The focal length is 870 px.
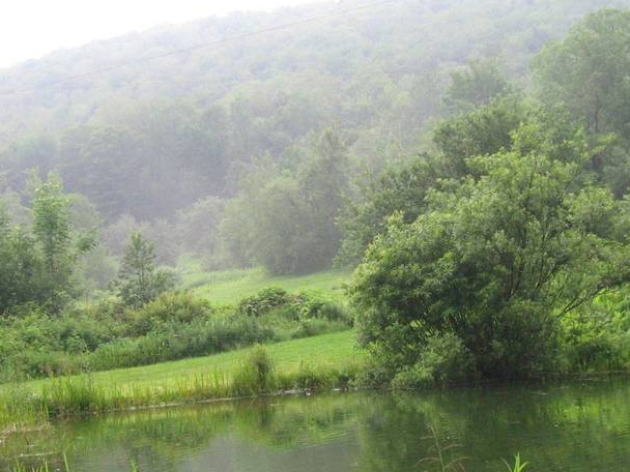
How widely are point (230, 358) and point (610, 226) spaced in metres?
13.0

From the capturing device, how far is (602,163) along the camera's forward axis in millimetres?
50251

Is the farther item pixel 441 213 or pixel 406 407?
pixel 441 213

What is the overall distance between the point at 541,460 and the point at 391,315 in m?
8.56

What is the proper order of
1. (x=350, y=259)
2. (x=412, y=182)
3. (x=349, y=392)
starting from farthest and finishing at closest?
(x=350, y=259) > (x=412, y=182) > (x=349, y=392)

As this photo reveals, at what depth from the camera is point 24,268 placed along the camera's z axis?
1672 inches

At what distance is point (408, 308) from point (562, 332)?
11.8 ft

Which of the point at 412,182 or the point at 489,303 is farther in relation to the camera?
the point at 412,182

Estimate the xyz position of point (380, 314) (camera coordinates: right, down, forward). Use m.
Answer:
(1.56, 1.85, 20.49)

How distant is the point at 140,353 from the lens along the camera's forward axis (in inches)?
1279

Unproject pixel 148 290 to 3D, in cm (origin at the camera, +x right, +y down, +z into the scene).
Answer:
(-836, 274, 4345)

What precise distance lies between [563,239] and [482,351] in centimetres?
320

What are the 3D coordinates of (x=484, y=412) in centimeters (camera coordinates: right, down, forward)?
(318, 331, 1627)

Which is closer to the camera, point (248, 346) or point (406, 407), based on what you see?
point (406, 407)

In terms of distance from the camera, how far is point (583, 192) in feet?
69.8

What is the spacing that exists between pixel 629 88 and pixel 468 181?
130 feet

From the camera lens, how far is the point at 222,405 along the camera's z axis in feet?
71.1

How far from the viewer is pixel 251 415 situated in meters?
19.6

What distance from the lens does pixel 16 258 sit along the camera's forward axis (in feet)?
139

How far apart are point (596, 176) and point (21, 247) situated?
2858 cm

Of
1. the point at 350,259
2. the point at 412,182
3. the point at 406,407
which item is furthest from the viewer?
the point at 350,259

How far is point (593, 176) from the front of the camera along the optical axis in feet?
135

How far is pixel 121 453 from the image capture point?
15.9 meters
